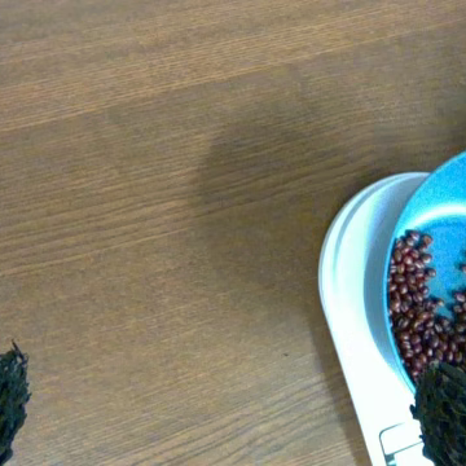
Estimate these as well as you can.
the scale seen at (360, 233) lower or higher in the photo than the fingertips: higher
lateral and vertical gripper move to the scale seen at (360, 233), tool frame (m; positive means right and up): 0.088, -0.052
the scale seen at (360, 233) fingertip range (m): 0.209
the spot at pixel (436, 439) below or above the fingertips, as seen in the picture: below
